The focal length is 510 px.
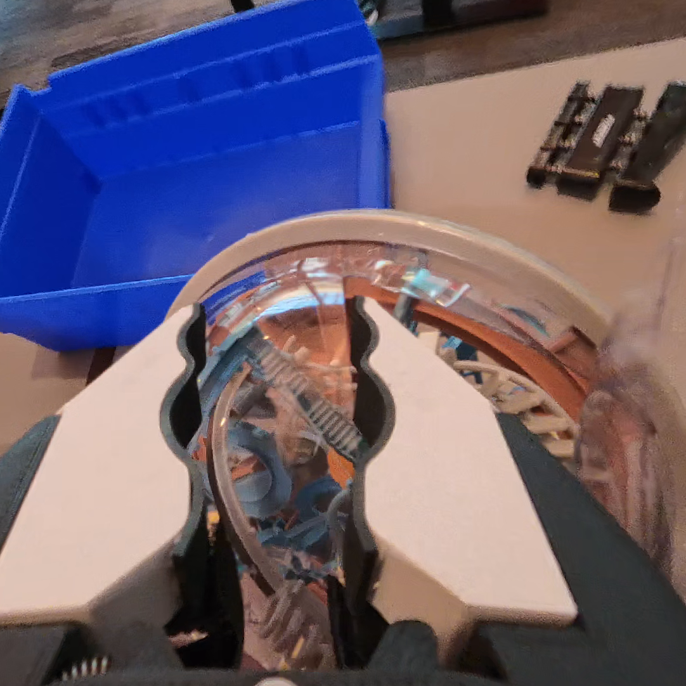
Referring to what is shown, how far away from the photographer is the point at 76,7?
2.14m

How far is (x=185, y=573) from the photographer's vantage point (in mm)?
69

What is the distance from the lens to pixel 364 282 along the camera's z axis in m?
0.17

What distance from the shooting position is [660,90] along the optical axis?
0.38 metres

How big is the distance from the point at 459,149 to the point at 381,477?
0.37m

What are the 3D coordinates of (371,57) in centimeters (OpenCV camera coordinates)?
(1.7, -21.2, 39.3)

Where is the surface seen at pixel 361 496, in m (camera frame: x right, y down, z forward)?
(0.002, 0.023, 0.077)

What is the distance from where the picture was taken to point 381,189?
1.091 feet

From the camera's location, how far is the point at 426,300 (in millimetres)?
163

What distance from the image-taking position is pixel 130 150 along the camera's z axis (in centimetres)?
45.4

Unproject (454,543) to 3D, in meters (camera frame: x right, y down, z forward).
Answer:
(0.015, 0.027, 0.071)

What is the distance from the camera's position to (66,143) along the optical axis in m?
0.44

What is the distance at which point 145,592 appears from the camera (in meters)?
0.06
